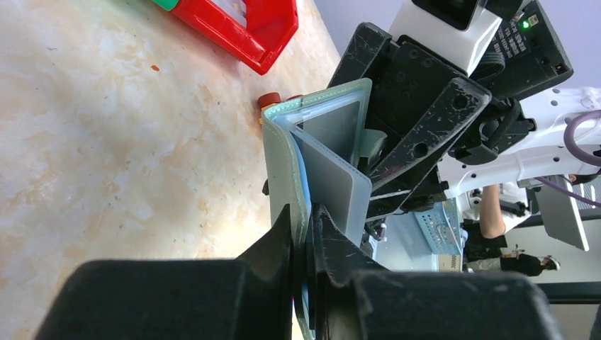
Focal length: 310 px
In this image, the depth of the spot at (400, 218) is roughly 77 centimetres.
Seen from the camera, the open grey-green square card holder seen at (283, 163) lies at a depth of 14 centimetres.
The picture puts the spot at (540, 95) at a depth of 31 centimetres.
The distance from the camera to the spot at (417, 251) is 85 centimetres.
The spot at (238, 191) is at a depth of 31 centimetres.
